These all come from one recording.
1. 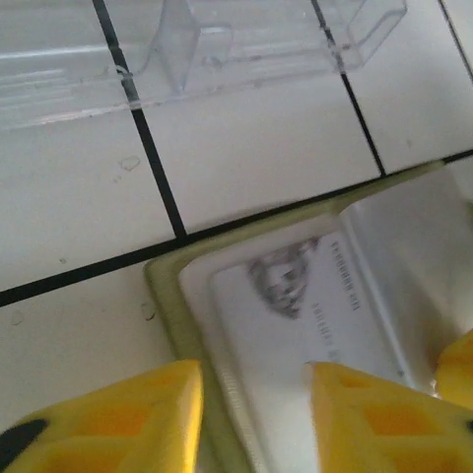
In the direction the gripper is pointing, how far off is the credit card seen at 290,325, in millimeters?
32
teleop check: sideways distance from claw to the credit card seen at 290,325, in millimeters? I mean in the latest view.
12 right
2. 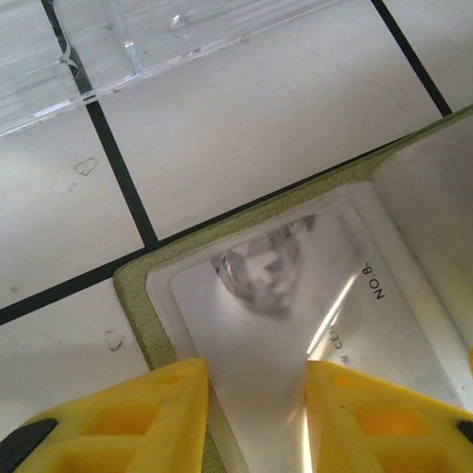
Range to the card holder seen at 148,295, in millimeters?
102
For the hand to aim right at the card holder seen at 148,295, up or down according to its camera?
up
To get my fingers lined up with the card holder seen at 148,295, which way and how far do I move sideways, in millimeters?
28 left
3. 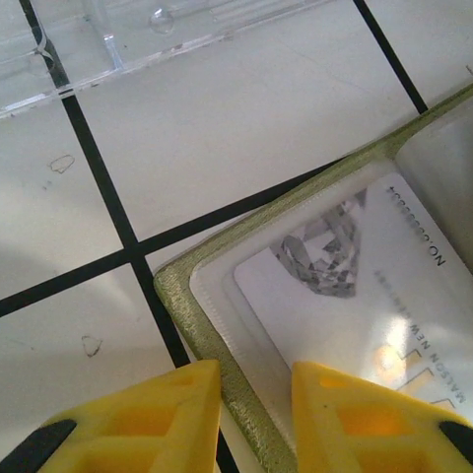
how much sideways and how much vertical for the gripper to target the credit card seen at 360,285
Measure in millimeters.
27 right / 17 up
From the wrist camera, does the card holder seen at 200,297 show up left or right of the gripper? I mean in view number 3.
left
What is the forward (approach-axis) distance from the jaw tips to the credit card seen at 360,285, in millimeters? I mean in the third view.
15
